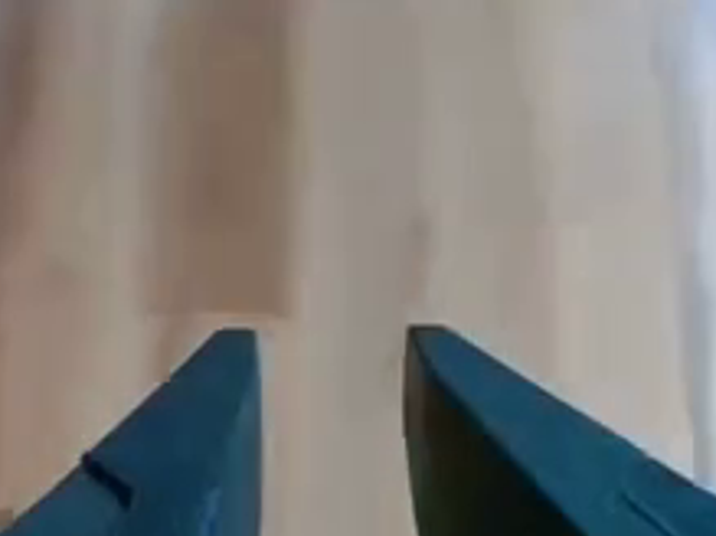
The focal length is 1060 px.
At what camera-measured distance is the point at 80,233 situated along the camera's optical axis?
266mm

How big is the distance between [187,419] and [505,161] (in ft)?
0.856

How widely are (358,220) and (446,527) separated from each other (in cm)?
21.5

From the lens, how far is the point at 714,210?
370 mm

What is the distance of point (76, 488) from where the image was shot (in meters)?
0.070

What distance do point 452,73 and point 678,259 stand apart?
100 millimetres

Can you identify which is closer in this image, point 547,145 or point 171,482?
point 171,482

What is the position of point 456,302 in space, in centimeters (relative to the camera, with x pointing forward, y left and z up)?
(31.8, -2.8, -1.0)

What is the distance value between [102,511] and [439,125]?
265 millimetres

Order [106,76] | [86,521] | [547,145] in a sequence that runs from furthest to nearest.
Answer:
[547,145] > [106,76] > [86,521]

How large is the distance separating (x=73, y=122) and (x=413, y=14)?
11.3cm

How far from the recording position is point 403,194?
1.027 feet

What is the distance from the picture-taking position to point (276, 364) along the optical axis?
0.288 meters

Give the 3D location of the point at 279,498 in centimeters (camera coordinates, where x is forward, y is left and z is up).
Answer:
(28.5, 2.2, -6.1)

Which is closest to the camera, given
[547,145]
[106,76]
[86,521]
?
[86,521]

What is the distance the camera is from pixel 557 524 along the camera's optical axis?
0.071m

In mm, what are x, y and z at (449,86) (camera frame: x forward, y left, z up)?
(325, -27, 56)

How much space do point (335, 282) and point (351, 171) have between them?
0.033 metres

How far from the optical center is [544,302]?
0.332 meters

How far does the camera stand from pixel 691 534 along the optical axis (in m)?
0.068

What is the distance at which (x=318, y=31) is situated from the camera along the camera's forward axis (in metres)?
0.305

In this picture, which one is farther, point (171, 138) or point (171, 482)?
point (171, 138)

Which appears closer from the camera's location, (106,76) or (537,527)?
(537,527)
